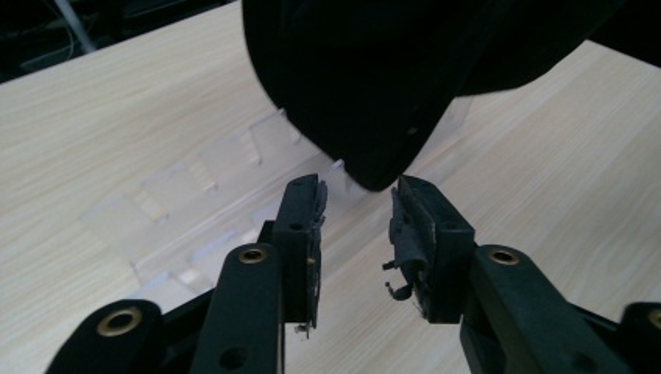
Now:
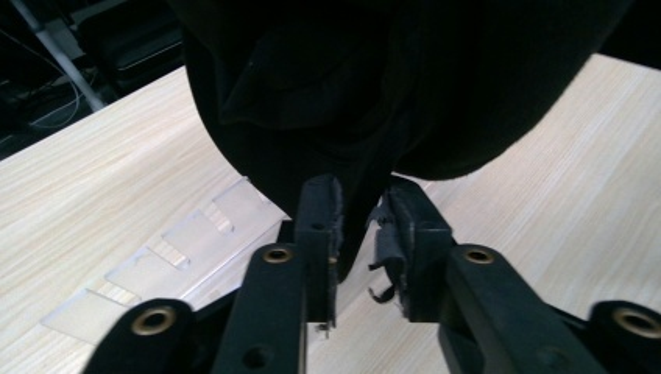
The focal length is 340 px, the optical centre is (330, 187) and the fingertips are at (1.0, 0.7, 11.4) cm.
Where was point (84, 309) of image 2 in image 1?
[120, 214]
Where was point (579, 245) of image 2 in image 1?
[582, 213]
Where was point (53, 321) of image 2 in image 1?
[91, 220]
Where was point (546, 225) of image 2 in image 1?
[555, 192]
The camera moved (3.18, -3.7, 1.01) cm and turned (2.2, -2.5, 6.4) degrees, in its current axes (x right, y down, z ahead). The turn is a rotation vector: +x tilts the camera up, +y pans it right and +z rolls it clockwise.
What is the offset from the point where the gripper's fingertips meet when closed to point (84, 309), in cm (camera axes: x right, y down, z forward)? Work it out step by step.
Match in image 1: (120, 214)
Lens distortion: small
Corrected for the turn = (120, 214) rotated by (-2.2, 2.5, -6.4) degrees = (144, 248)
Parallax in y = 248 - 309 = -61 px
Pixels from centre = 248 - 187 = 61 px
Depth = (focal length * move down - pixels from centre * move ahead) / parallax = (340 * (-3.7) - 61 * 1.01) / (-61) = (-1258 - 61.61) / (-61) = -1319.61 / (-61) = 21.6 cm
Right of the camera ≈ -15.8 cm
Down from the camera ≈ 7.9 cm
From the fingertips = (right, down, depth) - fingertips = (-15.8, 7.9, 21.6) - (1.0, 0.7, 11.4) = (-16.8, 7.2, 10.2) cm
Between the fingers? no
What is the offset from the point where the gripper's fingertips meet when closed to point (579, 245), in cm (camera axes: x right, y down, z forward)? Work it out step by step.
Match in image 1: (582, 213)
Lens distortion: small
Corrected for the turn = (582, 213) rotated by (-2.2, 2.5, -6.4) degrees = (608, 197)
Parallax in y = 197 - 245 = -48 px
Pixels from centre = 197 - 187 = 10 px
Depth = (focal length * move down - pixels from centre * move ahead) / parallax = (340 * (-3.7) - 10 * 1.01) / (-48) = (-1258 - 10.1) / (-48) = -1268.1 / (-48) = 26.4 cm
Right of the camera ≈ 19.5 cm
Down from the camera ≈ 4.6 cm
From the fingertips = (right, down, depth) - fingertips = (19.5, 4.6, 26.4) - (1.0, 0.7, 11.4) = (18.5, 3.9, 15.0) cm
Between the fingers? no
